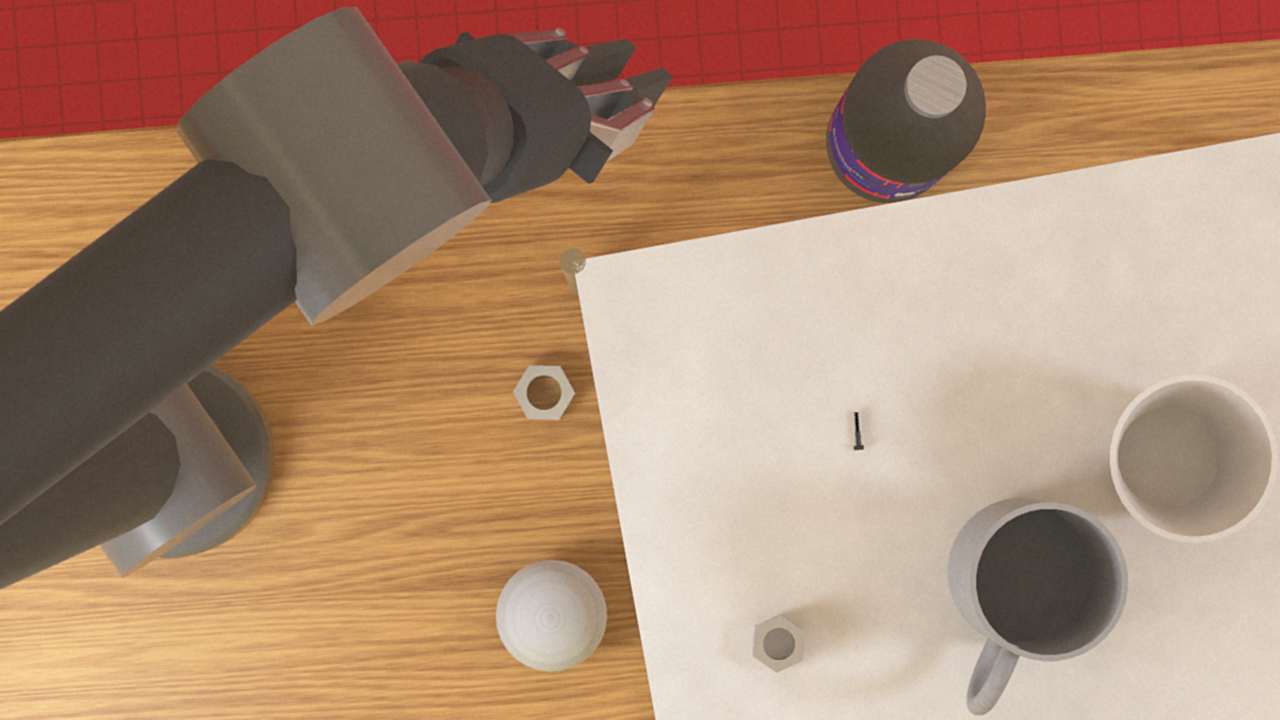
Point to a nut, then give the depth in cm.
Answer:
(524, 386), 186.2 cm

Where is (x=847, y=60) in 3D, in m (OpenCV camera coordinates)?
(0.176, -0.255, 2.652)

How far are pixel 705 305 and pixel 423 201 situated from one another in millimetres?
373

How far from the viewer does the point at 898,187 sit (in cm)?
176.1

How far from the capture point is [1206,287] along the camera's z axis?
1.612 metres

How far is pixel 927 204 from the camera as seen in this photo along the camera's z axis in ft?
5.290

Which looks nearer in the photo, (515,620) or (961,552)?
(961,552)

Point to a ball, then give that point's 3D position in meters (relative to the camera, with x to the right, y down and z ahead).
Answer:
(551,615), at (-0.051, 0.148, 1.810)

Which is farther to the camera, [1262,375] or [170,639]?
[170,639]

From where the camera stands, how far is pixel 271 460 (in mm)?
1856

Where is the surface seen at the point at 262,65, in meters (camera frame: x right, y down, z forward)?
(-0.152, -0.118, 1.255)

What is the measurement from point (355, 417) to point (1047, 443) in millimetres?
467

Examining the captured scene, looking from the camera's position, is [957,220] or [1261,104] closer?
[957,220]

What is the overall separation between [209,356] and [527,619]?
1.872 feet

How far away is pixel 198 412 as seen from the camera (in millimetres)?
1723

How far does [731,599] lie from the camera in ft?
5.274

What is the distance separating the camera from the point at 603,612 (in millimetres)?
1832

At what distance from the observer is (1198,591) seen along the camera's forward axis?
1608mm

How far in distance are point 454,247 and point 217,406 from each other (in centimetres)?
17.2
